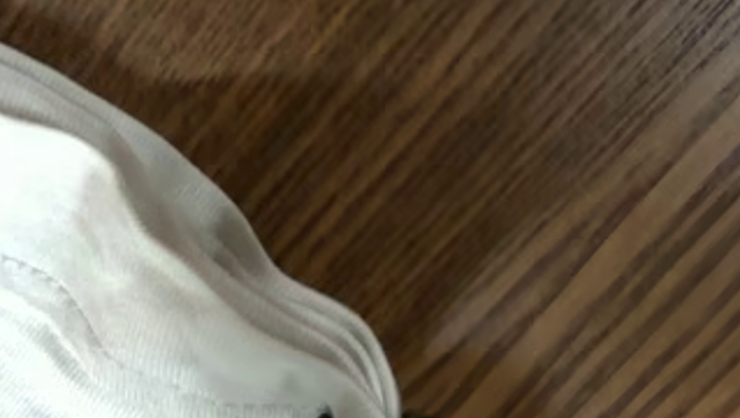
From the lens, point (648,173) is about 95 millimetres away.
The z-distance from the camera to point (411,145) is 93 millimetres.
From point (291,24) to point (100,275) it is 38 millimetres.
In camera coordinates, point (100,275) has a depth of 91 millimetres.
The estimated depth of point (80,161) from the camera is 86 millimetres.
